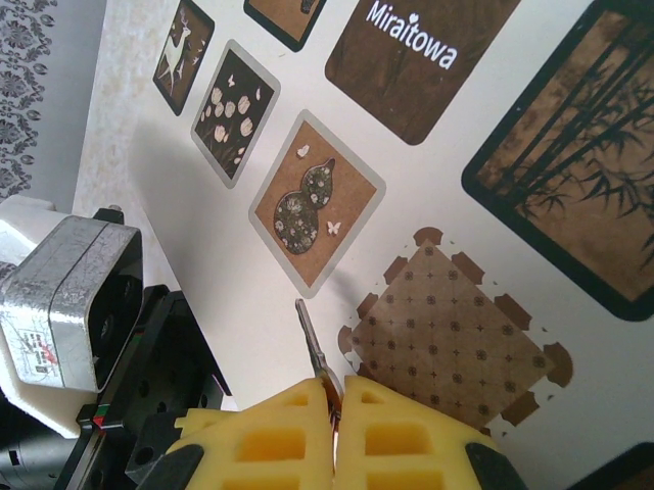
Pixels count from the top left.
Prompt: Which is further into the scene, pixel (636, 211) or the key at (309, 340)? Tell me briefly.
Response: The more distant is the key at (309, 340).

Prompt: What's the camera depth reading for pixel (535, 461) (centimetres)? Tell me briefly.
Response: I'd estimate 6.9 cm.

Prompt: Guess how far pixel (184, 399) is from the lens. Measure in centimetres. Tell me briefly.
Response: Somewhere near 17.6 cm.

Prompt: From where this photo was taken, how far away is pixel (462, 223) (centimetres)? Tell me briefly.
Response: Approximately 7.9 cm.

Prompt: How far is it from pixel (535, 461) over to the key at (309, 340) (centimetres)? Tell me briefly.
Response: My estimate is 5.1 cm.

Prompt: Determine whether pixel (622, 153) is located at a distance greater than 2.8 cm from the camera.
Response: Yes

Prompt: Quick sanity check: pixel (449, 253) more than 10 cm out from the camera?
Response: No

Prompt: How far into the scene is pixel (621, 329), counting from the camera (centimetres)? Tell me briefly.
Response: Around 6.1 cm.

